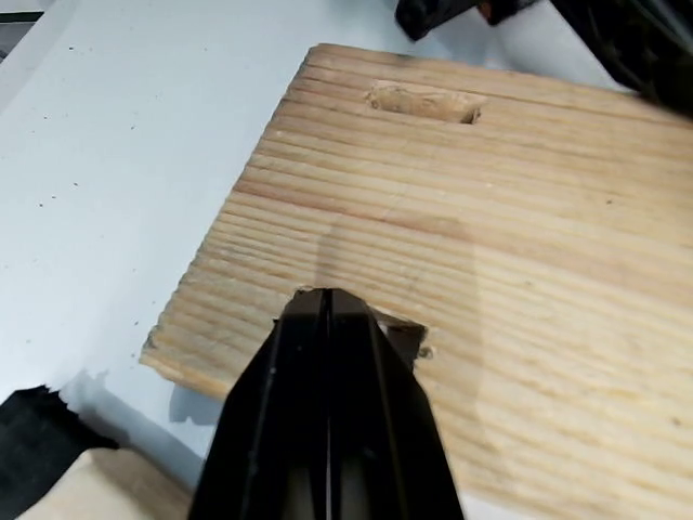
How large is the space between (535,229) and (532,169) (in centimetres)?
2.3

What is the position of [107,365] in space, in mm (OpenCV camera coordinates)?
(-81, 30, 116)

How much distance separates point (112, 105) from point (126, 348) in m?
0.135

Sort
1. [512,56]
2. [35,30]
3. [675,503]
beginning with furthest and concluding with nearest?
[35,30] > [512,56] > [675,503]

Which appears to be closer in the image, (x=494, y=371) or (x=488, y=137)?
(x=494, y=371)

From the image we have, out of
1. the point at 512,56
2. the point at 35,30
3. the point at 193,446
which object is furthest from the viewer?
the point at 35,30

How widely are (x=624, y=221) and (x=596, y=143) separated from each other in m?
0.031

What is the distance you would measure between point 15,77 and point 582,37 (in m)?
0.290

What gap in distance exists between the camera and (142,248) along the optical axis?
136 mm

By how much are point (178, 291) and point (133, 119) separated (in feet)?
0.383

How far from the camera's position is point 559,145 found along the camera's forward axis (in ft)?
0.378

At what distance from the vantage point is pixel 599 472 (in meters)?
0.080

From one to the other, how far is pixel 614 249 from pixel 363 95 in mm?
104

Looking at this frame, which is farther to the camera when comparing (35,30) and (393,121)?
(35,30)

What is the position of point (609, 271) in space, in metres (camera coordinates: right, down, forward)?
(0.081, -0.002, 0.097)

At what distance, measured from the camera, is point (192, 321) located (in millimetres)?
103

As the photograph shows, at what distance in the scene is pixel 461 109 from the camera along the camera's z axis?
0.129 meters

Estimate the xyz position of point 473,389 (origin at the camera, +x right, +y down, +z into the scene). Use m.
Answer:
(0.037, 0.030, 0.089)

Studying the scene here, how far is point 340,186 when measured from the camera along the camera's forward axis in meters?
0.119

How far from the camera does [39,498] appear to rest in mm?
91

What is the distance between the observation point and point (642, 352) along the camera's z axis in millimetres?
88

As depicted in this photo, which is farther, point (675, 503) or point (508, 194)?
point (508, 194)

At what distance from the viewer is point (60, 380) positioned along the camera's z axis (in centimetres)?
11.5
